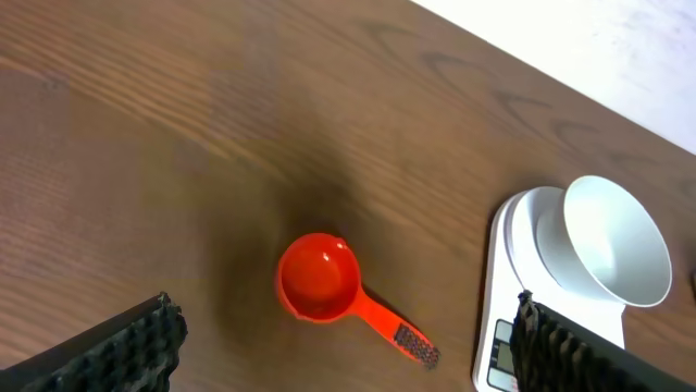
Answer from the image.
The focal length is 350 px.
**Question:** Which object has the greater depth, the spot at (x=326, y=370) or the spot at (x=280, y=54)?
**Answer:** The farther one is the spot at (x=280, y=54).

